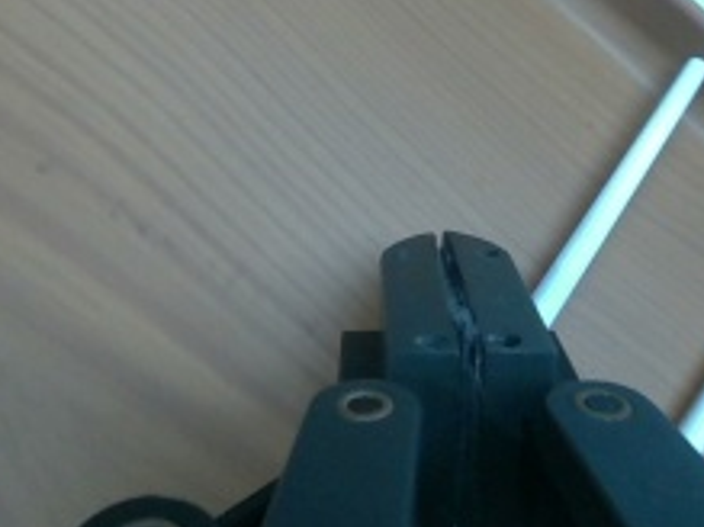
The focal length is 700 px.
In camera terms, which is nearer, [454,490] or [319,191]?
[454,490]

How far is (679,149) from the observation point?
0.13 m

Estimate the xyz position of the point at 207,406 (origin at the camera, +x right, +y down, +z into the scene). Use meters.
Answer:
(-0.022, 0.022, 0.107)

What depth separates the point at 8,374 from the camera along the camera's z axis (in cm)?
10.5

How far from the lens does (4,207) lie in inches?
4.31

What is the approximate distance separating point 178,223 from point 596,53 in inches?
3.21

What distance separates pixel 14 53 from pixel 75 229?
32 millimetres

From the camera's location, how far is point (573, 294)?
0.12 meters

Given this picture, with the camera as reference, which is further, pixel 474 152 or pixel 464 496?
pixel 474 152

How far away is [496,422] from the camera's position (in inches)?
2.88

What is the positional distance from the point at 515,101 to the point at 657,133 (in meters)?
0.03

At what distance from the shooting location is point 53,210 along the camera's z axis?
110 millimetres

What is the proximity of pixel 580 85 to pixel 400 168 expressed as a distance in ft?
0.12

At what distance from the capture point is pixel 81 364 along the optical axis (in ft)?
0.35

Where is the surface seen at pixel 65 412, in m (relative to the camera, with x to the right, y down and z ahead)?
(-0.042, 0.022, 0.105)

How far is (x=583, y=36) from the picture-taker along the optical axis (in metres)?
0.13

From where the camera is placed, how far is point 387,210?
0.384 ft

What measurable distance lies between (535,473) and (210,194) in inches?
2.66

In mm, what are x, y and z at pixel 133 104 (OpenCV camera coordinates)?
(-36, -26, 115)

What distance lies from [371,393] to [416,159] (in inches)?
2.31

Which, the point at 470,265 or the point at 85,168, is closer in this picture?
the point at 470,265
